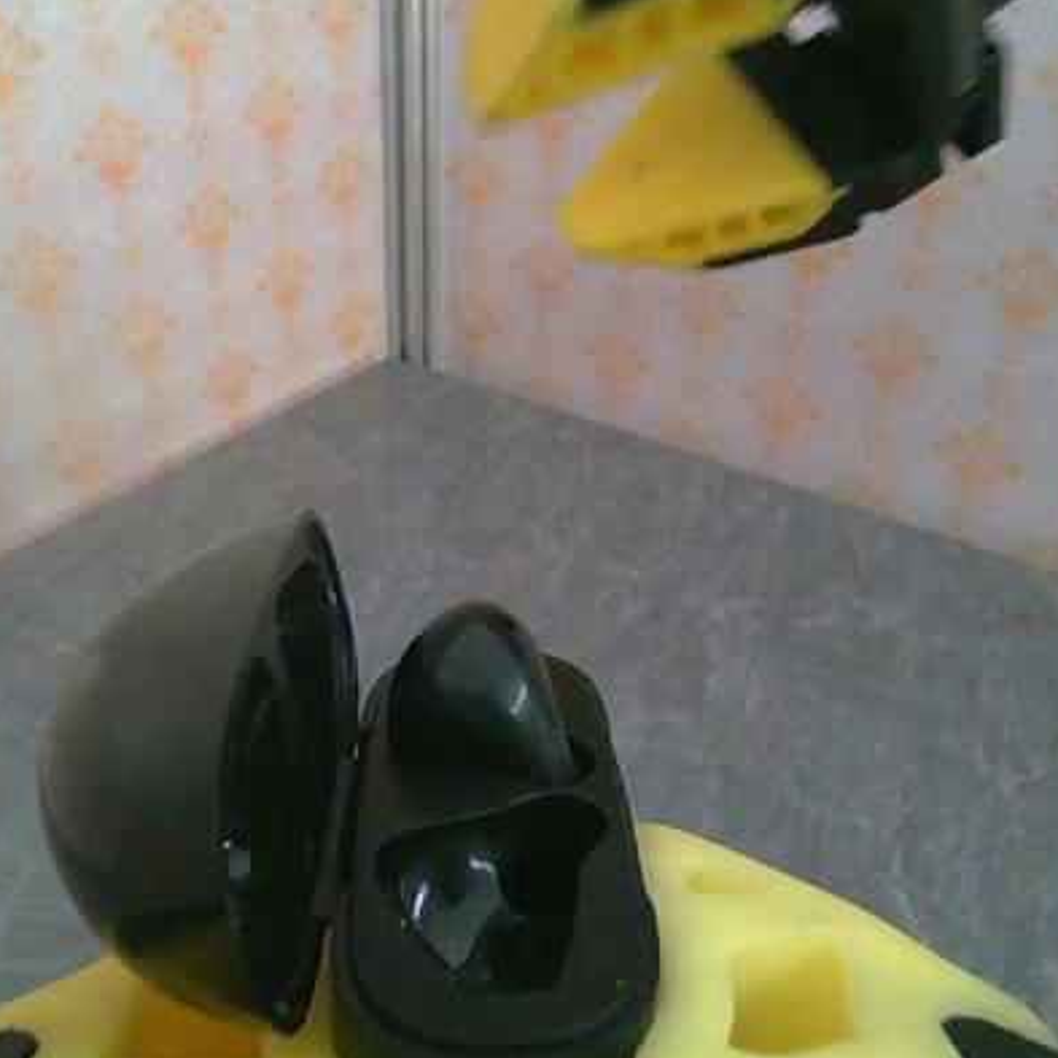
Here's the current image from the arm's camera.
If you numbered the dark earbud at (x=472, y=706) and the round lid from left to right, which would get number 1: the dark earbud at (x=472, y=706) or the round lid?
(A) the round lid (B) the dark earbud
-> (A) the round lid
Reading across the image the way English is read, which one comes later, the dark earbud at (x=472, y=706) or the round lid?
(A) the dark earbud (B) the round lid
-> (A) the dark earbud
